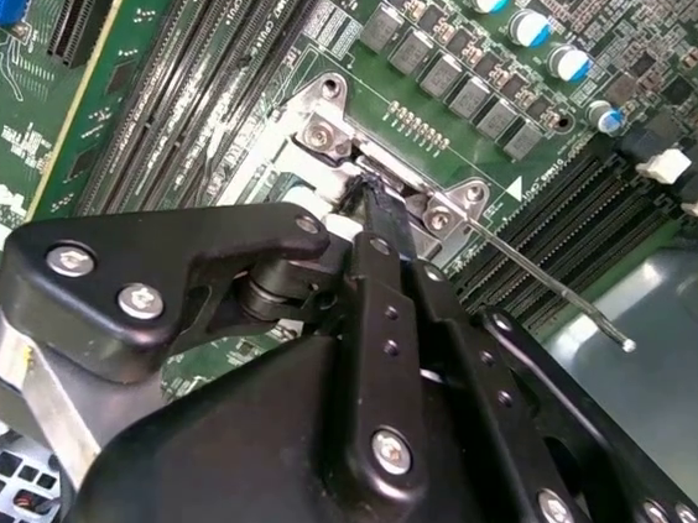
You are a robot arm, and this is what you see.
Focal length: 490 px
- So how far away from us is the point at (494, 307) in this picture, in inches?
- 5.1 inches
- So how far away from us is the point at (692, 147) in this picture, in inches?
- 5.6 inches
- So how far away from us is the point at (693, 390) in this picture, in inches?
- 5.4 inches
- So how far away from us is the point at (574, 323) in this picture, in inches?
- 7.2 inches
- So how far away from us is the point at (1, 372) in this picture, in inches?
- 3.1 inches
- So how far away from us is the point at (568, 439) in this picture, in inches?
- 4.1 inches
